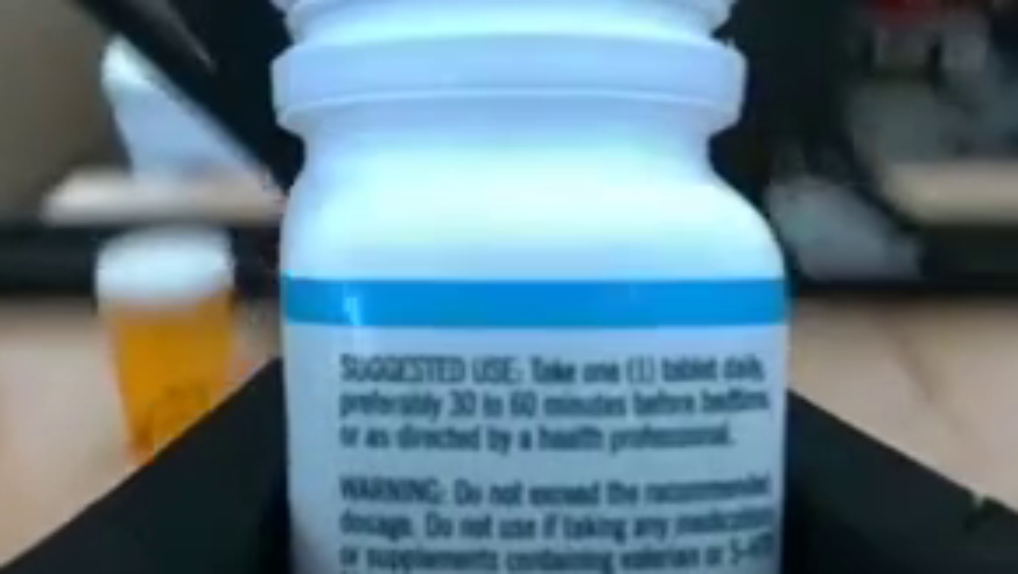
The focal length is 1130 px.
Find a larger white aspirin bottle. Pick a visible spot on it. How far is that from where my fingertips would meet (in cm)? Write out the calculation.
Where the fingertips would meet: pixel (492, 397), depth ≈ 10.9 cm
Larger white aspirin bottle: pixel (536, 302), depth ≈ 7.6 cm
Forward = object depth − fingertip depth = 7.6 − 10.9 = -3.3 cm
Right of the fingertips ≈ 0.0 cm
Down from the fingertips ≈ -1.2 cm
Distance = √(forward² + right² + down²) = √((-3.3)² + 0.0² + (-1.2)²) = 3.5 cm
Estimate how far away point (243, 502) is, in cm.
7.4
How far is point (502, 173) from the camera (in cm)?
7.9
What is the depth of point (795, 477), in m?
0.079
